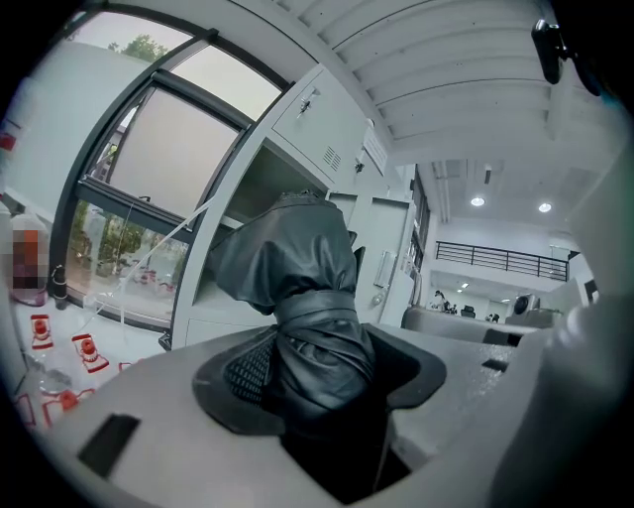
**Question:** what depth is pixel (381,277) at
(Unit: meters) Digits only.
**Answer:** 0.351

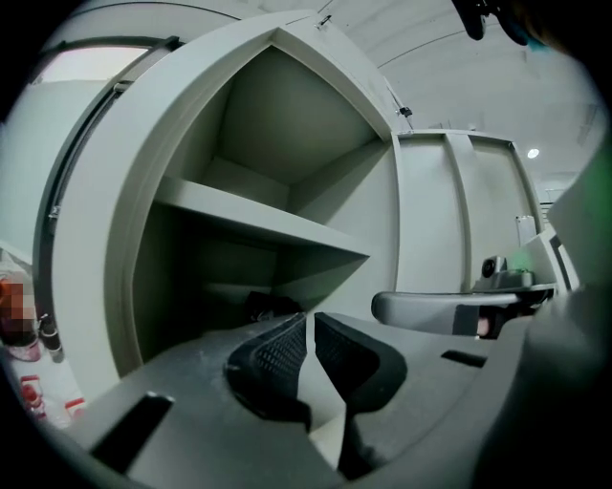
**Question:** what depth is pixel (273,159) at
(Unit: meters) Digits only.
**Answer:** 0.381

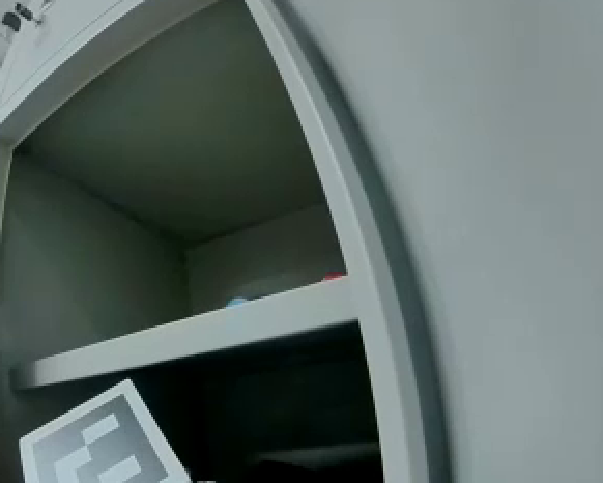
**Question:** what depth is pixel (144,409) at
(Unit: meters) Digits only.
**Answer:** 0.108

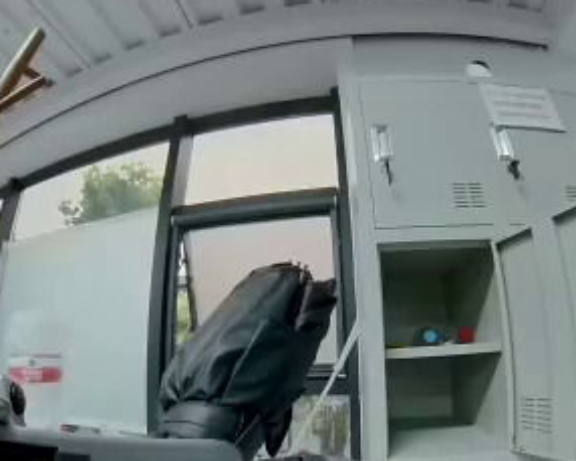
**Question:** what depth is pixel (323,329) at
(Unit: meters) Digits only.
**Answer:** 0.186

